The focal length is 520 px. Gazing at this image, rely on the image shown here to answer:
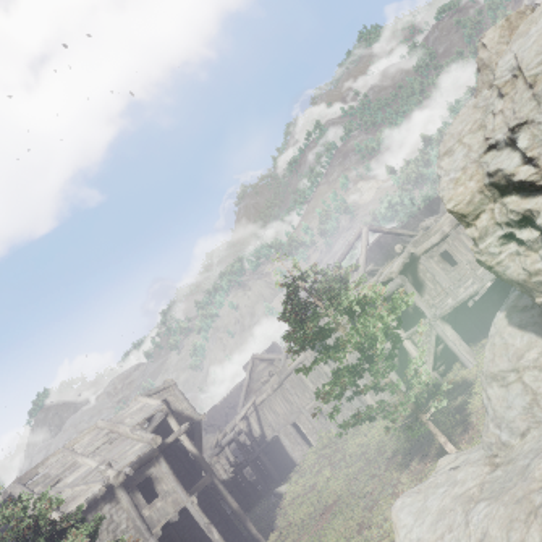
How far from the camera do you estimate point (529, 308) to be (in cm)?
1021

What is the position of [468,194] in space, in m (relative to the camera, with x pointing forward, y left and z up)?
(8.38, -3.30, 1.31)

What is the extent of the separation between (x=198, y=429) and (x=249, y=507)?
13815mm

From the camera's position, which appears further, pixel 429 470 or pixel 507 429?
pixel 429 470

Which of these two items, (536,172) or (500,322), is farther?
(500,322)

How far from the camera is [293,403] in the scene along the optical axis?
39.3 metres

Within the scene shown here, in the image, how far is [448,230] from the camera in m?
24.2

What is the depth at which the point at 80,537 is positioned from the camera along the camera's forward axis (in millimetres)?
15947

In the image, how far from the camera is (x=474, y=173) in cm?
832

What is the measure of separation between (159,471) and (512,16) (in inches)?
949

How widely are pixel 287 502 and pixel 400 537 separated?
75.9 ft

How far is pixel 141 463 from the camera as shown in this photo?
25789mm

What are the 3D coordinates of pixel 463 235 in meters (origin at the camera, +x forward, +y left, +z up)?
(23.86, -9.07, 1.82)

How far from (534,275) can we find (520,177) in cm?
154

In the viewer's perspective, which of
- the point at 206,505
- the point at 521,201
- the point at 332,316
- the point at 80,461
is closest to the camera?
the point at 521,201

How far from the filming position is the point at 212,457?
46605mm

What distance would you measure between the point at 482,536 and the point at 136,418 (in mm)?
23936

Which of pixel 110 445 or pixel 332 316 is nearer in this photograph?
pixel 332 316

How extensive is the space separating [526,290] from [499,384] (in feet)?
10.0

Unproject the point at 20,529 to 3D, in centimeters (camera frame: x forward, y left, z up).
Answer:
(1599, 688, -694)

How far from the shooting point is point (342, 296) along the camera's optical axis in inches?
659

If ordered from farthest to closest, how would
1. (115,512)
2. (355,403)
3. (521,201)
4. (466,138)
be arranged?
(355,403) > (115,512) > (466,138) > (521,201)

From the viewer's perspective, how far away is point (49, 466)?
28123 millimetres
